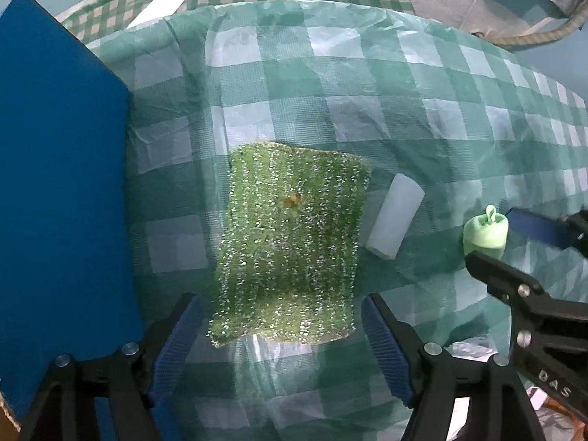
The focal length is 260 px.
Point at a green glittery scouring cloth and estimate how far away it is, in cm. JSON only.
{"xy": [289, 244], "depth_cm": 12.8}
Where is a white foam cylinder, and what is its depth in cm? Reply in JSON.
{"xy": [396, 217], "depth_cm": 13.3}
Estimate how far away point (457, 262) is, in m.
0.147
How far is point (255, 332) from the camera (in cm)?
13.2
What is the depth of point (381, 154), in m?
0.143
